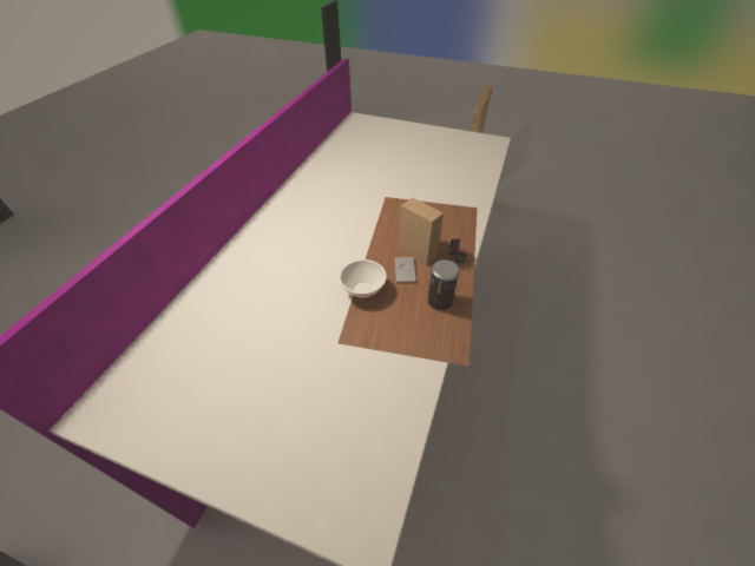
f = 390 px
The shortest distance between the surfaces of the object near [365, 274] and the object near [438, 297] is 11.1 centimeters.
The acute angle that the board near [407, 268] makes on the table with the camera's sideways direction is 89°.
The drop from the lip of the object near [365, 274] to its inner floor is 5.2 centimeters.
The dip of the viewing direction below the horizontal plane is 47°.
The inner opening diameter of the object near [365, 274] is 11.3 centimeters.
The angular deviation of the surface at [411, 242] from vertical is 0°.
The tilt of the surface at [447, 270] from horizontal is 1°.
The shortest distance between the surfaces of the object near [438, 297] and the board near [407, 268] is 5.3 centimeters.
